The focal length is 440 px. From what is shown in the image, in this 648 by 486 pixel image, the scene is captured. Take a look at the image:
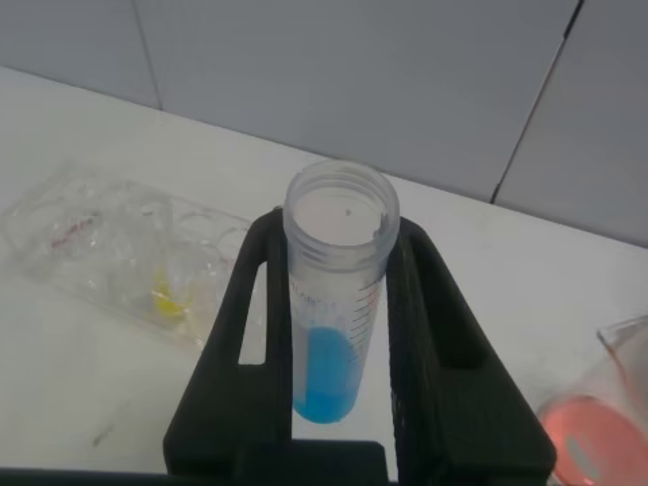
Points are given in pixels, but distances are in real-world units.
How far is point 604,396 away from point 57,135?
1.936ft

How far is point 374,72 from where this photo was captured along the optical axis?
396mm

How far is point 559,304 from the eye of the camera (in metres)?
0.366

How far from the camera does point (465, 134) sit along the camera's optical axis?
405 mm

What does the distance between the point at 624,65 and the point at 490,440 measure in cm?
35.2

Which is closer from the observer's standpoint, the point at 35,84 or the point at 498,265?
the point at 498,265

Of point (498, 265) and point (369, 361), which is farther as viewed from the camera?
point (498, 265)

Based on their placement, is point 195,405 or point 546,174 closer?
point 195,405

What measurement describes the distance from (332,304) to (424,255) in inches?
1.13

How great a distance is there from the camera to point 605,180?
1.263 ft

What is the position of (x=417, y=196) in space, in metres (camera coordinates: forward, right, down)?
(0.446, 0.093, -0.047)

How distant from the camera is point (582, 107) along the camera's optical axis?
0.351m

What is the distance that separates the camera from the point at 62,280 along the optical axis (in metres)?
0.361

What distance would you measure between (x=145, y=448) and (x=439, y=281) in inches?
10.25

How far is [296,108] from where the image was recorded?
457 mm

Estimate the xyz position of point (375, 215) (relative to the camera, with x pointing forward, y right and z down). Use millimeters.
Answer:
(119, 14, -7)

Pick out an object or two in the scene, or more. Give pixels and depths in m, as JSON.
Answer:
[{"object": "tube", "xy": [335, 311], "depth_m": 0.122}]

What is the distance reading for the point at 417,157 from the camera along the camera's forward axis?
1.451 feet
